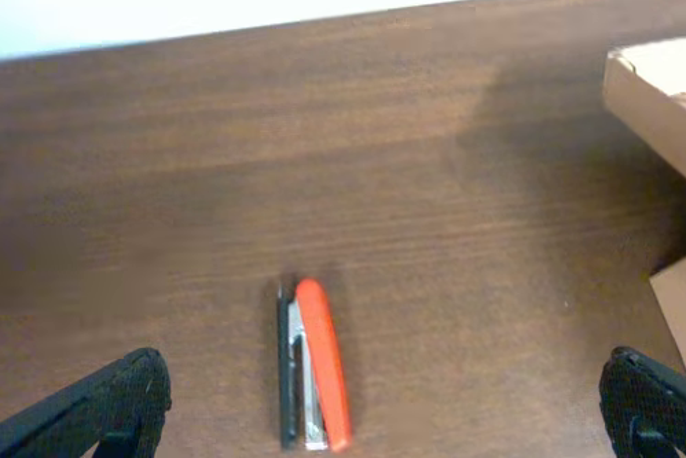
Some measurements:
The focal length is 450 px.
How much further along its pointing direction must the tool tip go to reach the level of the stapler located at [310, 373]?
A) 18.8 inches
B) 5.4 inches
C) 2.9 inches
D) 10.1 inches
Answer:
B) 5.4 inches
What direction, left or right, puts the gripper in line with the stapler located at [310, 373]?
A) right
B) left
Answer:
B) left
